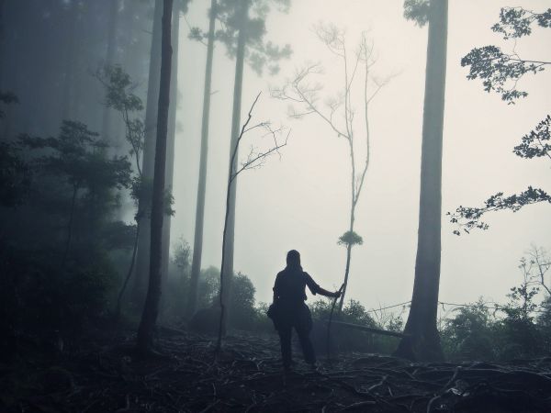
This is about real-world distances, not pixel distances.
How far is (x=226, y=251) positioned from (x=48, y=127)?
26299mm

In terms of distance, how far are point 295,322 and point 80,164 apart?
989cm

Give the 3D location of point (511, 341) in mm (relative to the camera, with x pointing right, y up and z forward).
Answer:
(5860, -3357, 7805)

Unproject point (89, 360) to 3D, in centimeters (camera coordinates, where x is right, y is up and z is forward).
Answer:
(-365, -302, 619)

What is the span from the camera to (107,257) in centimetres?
1368

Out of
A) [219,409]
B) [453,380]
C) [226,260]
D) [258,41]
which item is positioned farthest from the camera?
[258,41]

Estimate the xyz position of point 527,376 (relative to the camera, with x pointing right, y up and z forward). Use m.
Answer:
(3.82, -2.58, 4.77)

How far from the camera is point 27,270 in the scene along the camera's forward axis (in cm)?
882

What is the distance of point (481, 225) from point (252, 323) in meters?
9.99

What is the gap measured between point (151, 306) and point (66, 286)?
3044 millimetres

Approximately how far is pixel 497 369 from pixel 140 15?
120 feet

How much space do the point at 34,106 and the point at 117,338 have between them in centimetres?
3259

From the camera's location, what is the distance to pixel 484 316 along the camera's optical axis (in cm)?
968

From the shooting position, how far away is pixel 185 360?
686cm

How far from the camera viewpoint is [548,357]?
602 cm

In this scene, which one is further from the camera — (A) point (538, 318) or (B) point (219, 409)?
(A) point (538, 318)

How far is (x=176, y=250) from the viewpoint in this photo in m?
23.9

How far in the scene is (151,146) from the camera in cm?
1357

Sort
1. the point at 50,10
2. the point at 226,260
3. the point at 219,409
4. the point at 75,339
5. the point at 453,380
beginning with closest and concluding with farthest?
the point at 219,409
the point at 453,380
the point at 75,339
the point at 226,260
the point at 50,10

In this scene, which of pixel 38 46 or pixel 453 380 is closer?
pixel 453 380

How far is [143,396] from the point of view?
188 inches

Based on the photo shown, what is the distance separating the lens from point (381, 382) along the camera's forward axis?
552cm
